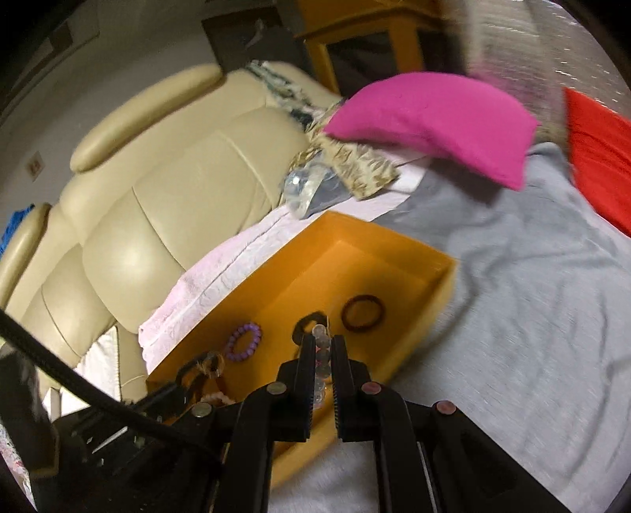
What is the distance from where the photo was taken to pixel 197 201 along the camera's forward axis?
444 mm

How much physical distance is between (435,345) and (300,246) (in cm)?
21.5

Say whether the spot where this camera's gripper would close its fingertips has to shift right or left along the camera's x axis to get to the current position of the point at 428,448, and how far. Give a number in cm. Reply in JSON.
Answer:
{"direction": "right", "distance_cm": 3.2}

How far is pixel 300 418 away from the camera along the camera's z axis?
67 millimetres

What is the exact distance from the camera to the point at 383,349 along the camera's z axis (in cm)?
24.3

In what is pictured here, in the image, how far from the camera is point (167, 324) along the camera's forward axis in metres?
0.400

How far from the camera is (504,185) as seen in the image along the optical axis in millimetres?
231

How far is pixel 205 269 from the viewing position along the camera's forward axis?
0.448 metres

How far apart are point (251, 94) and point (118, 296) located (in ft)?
2.157

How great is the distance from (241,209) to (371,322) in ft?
1.234

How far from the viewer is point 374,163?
1.427ft

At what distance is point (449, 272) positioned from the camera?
0.210m

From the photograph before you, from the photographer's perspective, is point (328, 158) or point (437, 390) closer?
point (437, 390)

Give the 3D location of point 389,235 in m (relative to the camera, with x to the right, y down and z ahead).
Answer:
(0.084, -0.051, 0.278)

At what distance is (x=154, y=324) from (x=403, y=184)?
58.2 cm

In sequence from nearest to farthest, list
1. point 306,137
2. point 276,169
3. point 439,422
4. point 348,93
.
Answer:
point 439,422 < point 276,169 < point 306,137 < point 348,93

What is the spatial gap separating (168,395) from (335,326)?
19.5 centimetres

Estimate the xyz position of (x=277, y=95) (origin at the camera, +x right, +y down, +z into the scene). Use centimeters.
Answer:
(-12.7, -55.7, 57.9)

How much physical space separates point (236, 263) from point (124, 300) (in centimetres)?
29.0

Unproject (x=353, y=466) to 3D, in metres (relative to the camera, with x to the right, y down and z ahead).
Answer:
(0.031, 0.172, 0.172)

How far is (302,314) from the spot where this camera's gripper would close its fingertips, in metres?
0.181

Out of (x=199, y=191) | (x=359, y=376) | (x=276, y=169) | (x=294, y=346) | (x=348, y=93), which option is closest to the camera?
(x=359, y=376)

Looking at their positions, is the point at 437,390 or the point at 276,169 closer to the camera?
the point at 437,390

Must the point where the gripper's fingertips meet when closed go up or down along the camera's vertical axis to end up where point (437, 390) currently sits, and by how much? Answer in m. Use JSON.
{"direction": "down", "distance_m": 0.072}

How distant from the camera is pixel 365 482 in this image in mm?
159

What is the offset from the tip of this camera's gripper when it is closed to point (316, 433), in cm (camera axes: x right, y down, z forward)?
(-0.3, 8.4, 3.1)

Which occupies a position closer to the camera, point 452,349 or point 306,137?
point 452,349
